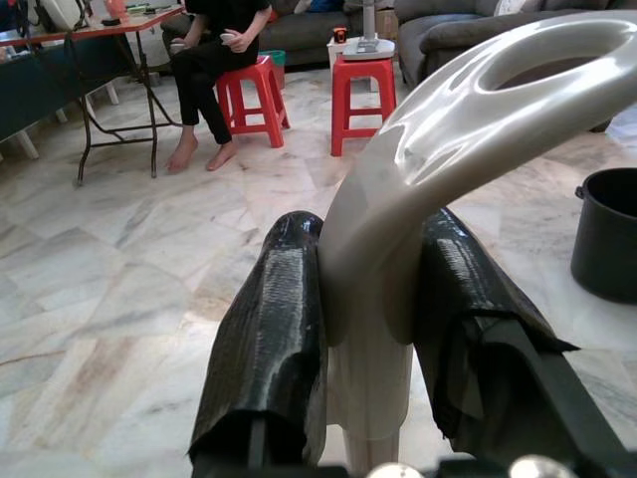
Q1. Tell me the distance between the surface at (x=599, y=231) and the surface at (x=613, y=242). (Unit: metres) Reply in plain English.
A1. The segment joining the surface at (x=599, y=231) and the surface at (x=613, y=242) has a length of 0.04 metres.

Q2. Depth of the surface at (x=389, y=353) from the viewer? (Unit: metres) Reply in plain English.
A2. The surface at (x=389, y=353) has a depth from the camera of 0.09 metres.

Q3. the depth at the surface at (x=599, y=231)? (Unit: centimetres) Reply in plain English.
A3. Relative to the camera, the surface at (x=599, y=231) sits at a depth of 96 centimetres.

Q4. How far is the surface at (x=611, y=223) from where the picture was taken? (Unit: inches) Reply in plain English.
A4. Measured from the camera, the surface at (x=611, y=223) is 36 inches away.

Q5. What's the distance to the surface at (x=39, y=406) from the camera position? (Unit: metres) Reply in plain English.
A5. The surface at (x=39, y=406) lies at roughly 0.97 metres from the camera.

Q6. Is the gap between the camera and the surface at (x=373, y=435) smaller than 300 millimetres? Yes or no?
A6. yes

